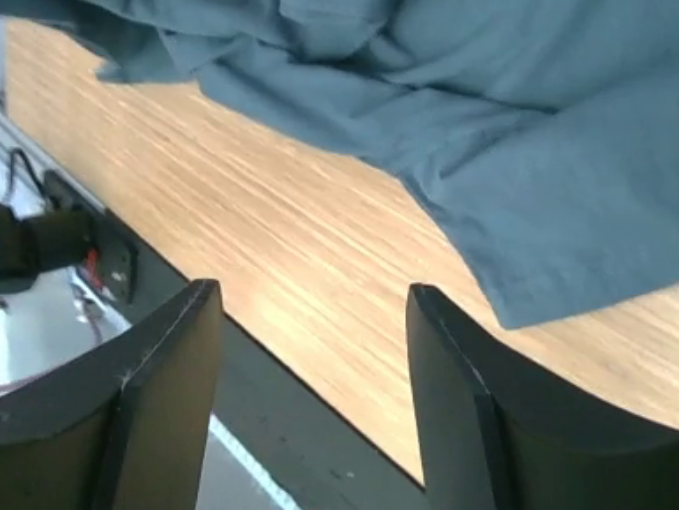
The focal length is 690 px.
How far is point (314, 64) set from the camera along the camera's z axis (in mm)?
400

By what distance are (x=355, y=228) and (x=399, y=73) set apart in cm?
10.7

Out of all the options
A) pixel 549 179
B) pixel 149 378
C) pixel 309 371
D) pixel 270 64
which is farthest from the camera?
pixel 309 371

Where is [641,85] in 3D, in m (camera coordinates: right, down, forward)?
(0.130, -0.073, 0.296)

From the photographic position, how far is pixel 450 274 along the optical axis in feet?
1.311

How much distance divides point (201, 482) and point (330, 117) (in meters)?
0.434

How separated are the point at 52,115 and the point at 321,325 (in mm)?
439

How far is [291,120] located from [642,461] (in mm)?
384

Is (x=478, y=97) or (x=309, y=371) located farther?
(x=309, y=371)

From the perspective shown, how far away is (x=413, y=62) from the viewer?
37.9cm

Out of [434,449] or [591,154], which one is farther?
[591,154]

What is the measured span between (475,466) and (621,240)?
0.263m

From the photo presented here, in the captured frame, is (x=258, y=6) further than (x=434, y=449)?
Yes

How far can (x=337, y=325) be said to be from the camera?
482 millimetres

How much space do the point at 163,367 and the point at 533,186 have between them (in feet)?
0.915

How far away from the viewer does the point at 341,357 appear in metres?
0.488

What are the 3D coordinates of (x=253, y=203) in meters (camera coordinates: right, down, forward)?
(-0.065, -0.039, 0.517)

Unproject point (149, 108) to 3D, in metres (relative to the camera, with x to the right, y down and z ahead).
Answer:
(-0.166, -0.127, 0.590)

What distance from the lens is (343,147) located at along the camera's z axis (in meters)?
0.403

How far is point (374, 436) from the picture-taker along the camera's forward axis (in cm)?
48.3

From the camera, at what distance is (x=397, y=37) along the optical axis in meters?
0.382

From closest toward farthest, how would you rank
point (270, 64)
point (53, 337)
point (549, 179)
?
point (549, 179), point (270, 64), point (53, 337)

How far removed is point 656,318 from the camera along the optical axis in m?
0.320
